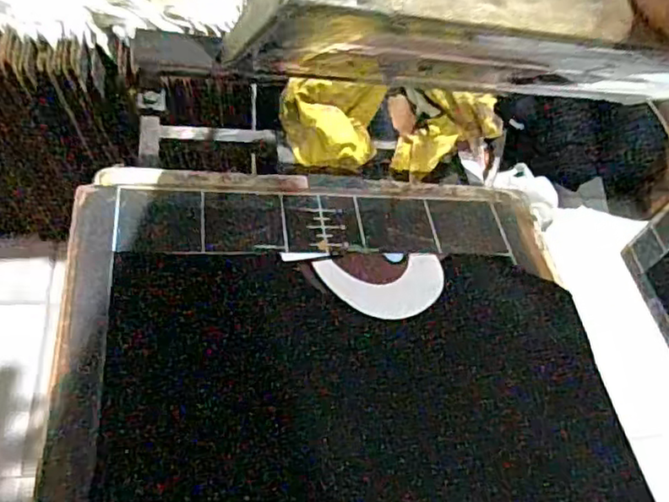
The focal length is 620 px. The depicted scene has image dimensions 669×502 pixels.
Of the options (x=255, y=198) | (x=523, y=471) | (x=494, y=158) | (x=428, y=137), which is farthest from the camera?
(x=494, y=158)

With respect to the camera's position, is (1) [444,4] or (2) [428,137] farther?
(2) [428,137]

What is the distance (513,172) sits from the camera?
1976 millimetres

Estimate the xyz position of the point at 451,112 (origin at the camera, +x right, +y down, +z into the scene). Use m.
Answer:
(0.179, -0.212, 0.957)

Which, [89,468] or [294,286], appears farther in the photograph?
[294,286]

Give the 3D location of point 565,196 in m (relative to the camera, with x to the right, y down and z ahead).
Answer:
(0.762, -0.180, 2.061)

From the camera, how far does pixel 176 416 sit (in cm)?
61.8

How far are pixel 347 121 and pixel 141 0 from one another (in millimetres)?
610

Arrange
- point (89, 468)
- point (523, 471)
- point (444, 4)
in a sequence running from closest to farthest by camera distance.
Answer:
point (444, 4), point (89, 468), point (523, 471)

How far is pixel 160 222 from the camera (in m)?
0.732

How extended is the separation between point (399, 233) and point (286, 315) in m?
0.199

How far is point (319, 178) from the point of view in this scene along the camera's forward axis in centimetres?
83.9

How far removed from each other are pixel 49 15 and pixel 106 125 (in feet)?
0.740

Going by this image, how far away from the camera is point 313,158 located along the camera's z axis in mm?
893

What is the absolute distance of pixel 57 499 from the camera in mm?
542

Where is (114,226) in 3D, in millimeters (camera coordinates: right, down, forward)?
(-256, -28, 726)

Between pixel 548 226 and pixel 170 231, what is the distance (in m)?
1.553

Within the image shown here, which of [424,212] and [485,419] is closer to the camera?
[485,419]

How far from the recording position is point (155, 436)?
1.973 ft

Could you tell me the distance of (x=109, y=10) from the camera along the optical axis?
1232 millimetres

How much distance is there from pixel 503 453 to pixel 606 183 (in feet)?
5.503

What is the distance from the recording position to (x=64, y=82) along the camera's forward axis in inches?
47.33

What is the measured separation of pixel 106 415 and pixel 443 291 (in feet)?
1.318
